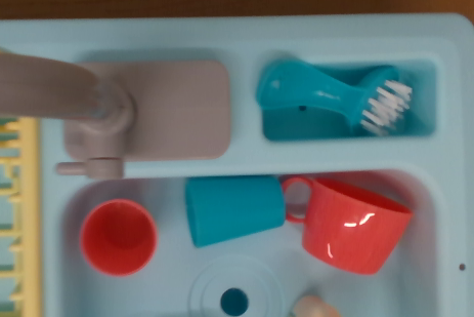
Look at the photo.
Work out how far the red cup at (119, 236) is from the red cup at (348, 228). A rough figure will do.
14 centimeters
